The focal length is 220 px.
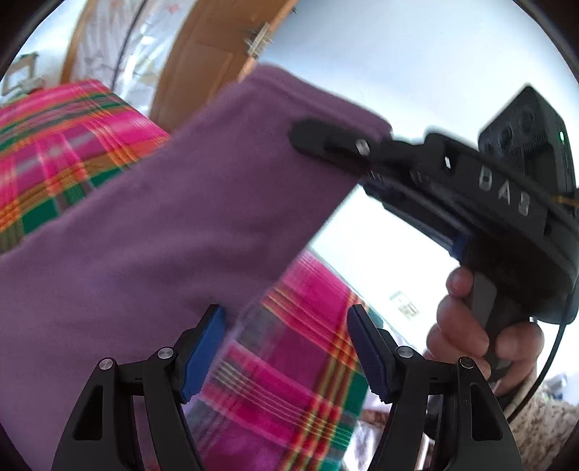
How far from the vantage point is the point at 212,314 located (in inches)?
3.94

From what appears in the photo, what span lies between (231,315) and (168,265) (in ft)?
0.148

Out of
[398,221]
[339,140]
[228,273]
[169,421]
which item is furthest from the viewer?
[398,221]

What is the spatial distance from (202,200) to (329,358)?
0.145m

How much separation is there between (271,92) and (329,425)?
0.220m

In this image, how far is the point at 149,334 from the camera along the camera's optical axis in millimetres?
98

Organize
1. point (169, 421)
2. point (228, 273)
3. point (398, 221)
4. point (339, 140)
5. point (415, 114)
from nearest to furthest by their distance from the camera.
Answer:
point (169, 421) < point (339, 140) < point (228, 273) < point (415, 114) < point (398, 221)

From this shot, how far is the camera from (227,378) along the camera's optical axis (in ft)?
0.371

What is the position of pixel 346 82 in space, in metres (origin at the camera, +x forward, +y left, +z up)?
(0.823, -0.280, 0.799)

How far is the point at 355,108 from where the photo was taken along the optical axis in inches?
3.80

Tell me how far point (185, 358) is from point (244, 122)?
0.400 feet

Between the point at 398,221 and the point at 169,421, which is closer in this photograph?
the point at 169,421

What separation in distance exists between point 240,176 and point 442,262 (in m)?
1.185

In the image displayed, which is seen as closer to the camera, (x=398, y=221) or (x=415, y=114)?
(x=415, y=114)

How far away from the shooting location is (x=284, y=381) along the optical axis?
129mm

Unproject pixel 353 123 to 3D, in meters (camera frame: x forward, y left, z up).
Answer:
(0.097, -0.033, 0.064)

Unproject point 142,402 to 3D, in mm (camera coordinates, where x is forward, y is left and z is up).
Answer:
(75, 75, -79)

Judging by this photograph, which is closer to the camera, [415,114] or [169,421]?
[169,421]

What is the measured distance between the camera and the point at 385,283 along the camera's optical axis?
1.197 meters

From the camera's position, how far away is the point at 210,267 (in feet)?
0.379

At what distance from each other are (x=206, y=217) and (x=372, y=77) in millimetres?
1100

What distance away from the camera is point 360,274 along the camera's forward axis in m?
1.259

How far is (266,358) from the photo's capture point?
5.30 inches
